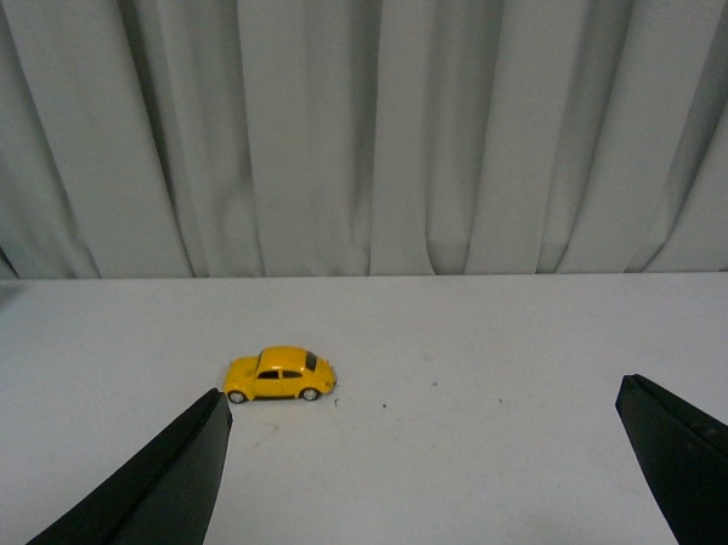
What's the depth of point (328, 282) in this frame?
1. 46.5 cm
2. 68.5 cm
2. 68.5 cm

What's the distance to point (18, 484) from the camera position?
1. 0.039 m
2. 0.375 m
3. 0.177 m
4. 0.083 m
2. 0.375 m

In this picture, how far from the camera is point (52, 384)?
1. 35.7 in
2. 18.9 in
2. 18.9 in

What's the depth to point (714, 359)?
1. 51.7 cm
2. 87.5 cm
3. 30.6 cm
1. 51.7 cm

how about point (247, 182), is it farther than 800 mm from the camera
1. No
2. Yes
1. No

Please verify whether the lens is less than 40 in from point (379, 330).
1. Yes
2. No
1. Yes

